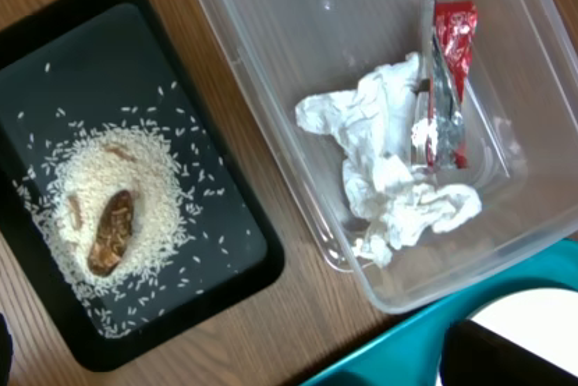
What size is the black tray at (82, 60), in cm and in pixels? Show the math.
Real size ≈ 28.3 cm
Edge pixels: (21, 21), (189, 326)
Size in pixels = √((189 - 21)² + (326 - 21)²) = 348 px
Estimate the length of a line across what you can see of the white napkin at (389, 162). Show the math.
Real size ≈ 11.8 cm
Edge pixels: (357, 88), (420, 234)
Size in pixels = √((420 - 357)² + (234 - 88)²) = 159 px
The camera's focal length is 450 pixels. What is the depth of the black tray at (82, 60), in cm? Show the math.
Distance = focal length · real size / size in pixels = 450 · 28.3 / 348 = 36.6 cm
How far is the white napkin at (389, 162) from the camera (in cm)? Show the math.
Distance = focal length · real size / size in pixels = 450 · 11.8 / 159 = 33.4 cm
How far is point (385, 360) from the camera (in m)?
0.395
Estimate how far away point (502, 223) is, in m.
0.393
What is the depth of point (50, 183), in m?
0.380
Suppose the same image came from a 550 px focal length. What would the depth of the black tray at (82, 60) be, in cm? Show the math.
Distance = focal length · real size / size in pixels = 550 · 28.3 / 348 = 44.7 cm
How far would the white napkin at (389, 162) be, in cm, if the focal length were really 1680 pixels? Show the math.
Distance = focal length · real size / size in pixels = 1680 · 11.8 / 159 = 124.7 cm
